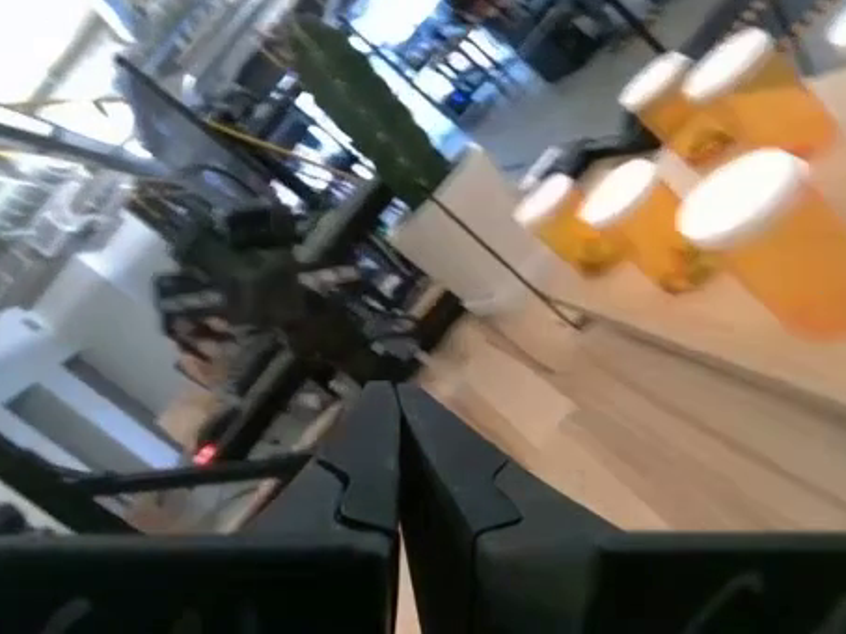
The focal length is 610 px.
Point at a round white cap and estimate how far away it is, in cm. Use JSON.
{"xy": [627, 185], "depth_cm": 32.3}
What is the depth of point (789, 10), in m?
2.459
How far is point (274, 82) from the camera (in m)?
5.044
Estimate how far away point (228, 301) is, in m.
0.520
